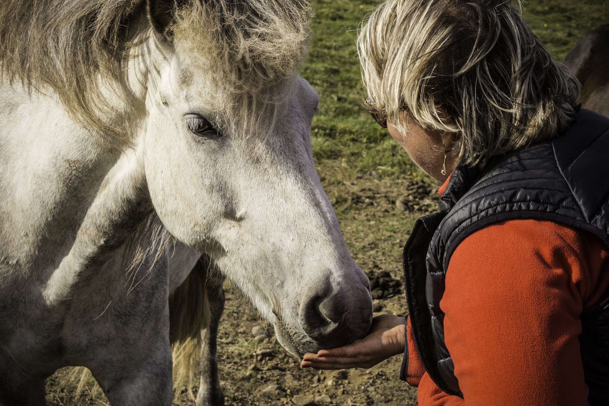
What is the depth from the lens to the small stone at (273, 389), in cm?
318.4
